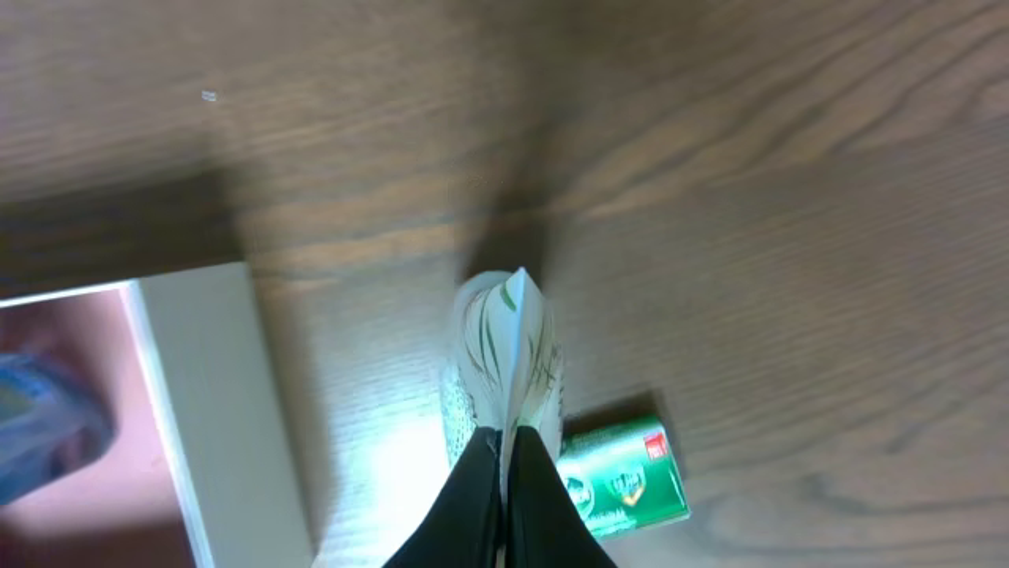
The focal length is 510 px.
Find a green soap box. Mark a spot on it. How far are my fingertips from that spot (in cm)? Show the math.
Where the fingertips would meet: pixel (498, 470), depth ≈ 9.5 cm
Green soap box: pixel (618, 470), depth ≈ 27.8 cm
Ahead = object depth - fingertip depth = 27.8 - 9.5 = 18.3 cm
Right of the fingertips ≈ 6.5 cm
Down from the fingertips ≈ 6.8 cm
Distance = √(ahead² + right² + down²) = √(18.3² + 6.5² + 6.8²) = 20.6 cm
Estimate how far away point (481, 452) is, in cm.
8.2
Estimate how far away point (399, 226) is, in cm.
29.1
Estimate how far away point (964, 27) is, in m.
0.275
